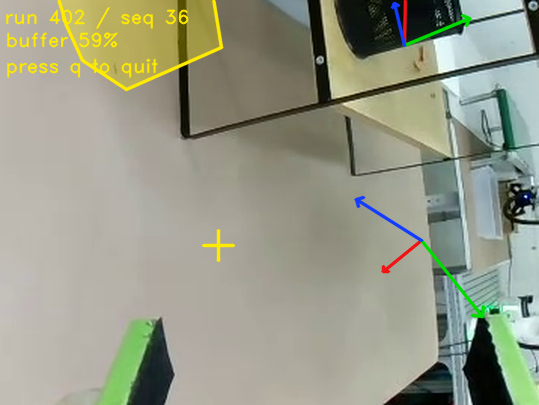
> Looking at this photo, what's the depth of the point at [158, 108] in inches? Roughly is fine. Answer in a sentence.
Looking through the camera, the point at [158, 108] is about 20 inches away.
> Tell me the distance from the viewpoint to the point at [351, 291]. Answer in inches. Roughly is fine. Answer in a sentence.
The estimated depth of the point at [351, 291] from the camera is 31 inches.
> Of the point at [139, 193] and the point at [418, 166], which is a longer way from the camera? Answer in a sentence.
Of the point at [139, 193] and the point at [418, 166], the camera is farther from the point at [418, 166].
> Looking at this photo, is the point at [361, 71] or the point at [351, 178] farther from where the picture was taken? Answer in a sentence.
Seen from the camera, of the point at [361, 71] and the point at [351, 178] the further one is the point at [351, 178].
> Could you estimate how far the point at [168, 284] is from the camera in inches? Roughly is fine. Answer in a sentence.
In this image, the depth of the point at [168, 284] is roughly 19 inches.
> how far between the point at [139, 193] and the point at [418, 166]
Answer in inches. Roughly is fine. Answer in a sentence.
The Euclidean distance from the point at [139, 193] to the point at [418, 166] measures 32 inches.
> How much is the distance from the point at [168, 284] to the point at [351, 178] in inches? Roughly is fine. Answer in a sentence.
A string stretched from the point at [168, 284] to the point at [351, 178] would measure 17 inches.
